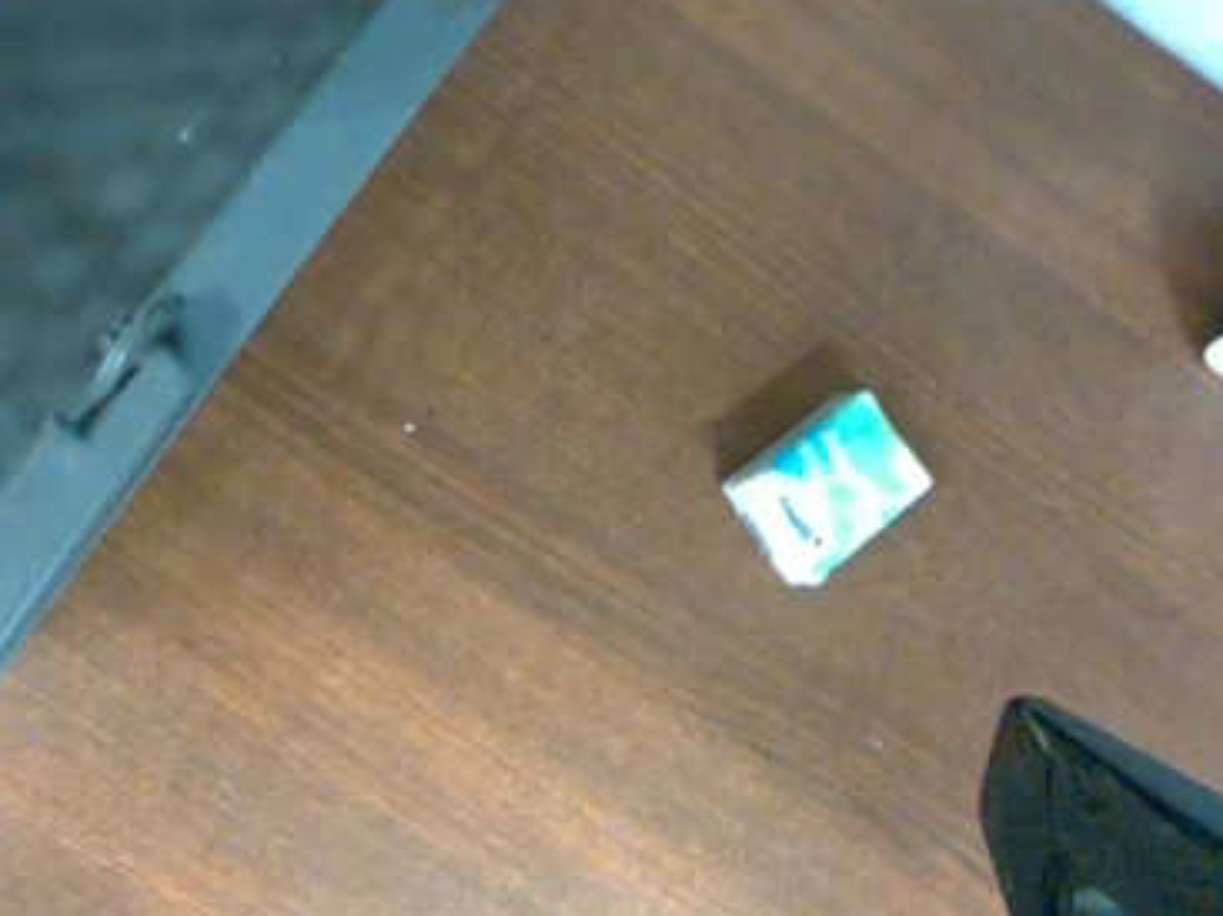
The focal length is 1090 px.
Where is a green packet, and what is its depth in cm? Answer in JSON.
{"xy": [837, 479], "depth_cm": 46.0}
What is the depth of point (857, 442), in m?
0.47
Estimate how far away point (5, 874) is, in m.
0.41
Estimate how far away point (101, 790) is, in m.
0.42
